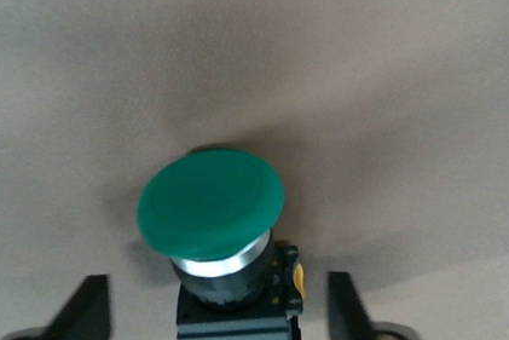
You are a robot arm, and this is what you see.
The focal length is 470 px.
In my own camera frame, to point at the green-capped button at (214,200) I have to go up.
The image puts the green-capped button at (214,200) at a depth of 4.7 inches.
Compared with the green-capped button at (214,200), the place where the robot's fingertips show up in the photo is lower.
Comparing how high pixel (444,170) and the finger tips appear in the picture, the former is higher.
